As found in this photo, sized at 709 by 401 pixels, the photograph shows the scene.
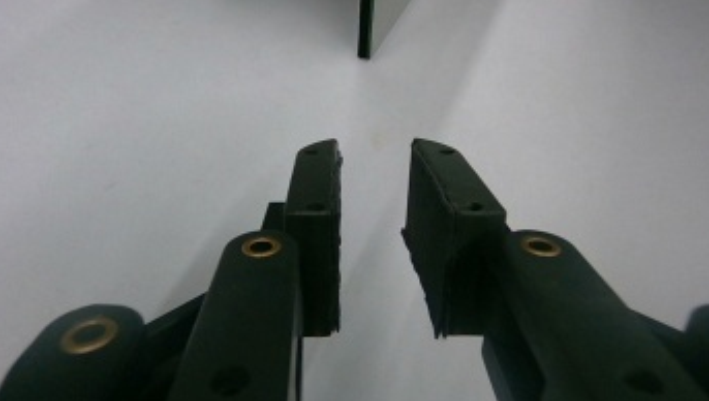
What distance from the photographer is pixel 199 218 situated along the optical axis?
0.436 ft

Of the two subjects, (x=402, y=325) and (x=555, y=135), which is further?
(x=555, y=135)

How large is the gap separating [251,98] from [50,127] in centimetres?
6.3

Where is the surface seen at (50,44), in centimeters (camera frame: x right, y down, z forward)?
(-10.5, -5.4, 15.1)

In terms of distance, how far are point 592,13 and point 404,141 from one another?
0.146 metres

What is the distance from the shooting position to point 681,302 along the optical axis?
15.6cm

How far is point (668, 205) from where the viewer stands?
0.581ft

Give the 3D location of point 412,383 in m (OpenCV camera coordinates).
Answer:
(0.016, 0.050, 0.123)

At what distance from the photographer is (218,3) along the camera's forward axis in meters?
0.178

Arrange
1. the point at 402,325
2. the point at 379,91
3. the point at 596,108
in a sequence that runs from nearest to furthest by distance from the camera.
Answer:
the point at 402,325
the point at 379,91
the point at 596,108

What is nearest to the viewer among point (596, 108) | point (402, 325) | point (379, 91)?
point (402, 325)

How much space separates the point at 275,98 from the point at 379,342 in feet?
0.299

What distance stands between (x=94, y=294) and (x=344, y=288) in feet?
0.221

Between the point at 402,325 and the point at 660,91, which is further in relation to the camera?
the point at 660,91

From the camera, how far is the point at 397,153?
16.0 cm

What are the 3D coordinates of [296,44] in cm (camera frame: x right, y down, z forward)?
(-2.3, -6.1, 17.6)

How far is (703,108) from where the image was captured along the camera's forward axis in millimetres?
214

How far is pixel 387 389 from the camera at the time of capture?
121 mm

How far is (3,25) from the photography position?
151mm

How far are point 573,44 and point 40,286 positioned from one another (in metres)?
0.233

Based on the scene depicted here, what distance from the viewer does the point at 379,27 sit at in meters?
0.179

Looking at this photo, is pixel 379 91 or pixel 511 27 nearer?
pixel 379 91

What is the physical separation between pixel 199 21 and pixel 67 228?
0.093 metres
